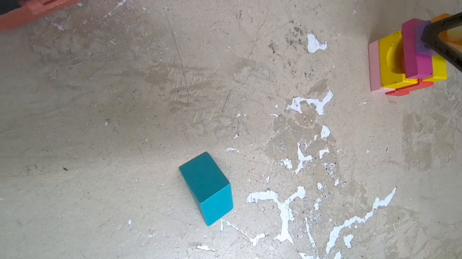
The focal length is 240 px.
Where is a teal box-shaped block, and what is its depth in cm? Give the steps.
Position in the image: (207, 183)
Endpoints: (195, 158), (224, 215)
Apparent size = √((224 − 195)² + (215 − 158)²) = 64 px
Actual size ≈ 5.6 cm
Depth = focal length × actual size / apparent size = 240 × 5.6 / 64 = 21.0 cm
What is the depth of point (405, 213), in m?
0.34
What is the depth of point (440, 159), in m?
0.38
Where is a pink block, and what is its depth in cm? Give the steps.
Position in the image: (373, 47)
Endpoints: (368, 45), (383, 92)
Apparent size = √((383 − 368)² + (92 − 45)²) = 49 px
Actual size ≈ 6.5 cm
Depth = focal length × actual size / apparent size = 240 × 6.5 / 49 = 31.8 cm
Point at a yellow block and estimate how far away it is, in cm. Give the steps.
Position in the image: (392, 69)
Endpoints: (384, 38), (401, 87)
Apparent size = √((401 − 384)² + (87 − 38)²) = 52 px
Actual size ≈ 6.3 cm
Depth = focal length × actual size / apparent size = 240 × 6.3 / 52 = 29.1 cm
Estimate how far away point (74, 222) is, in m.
0.18
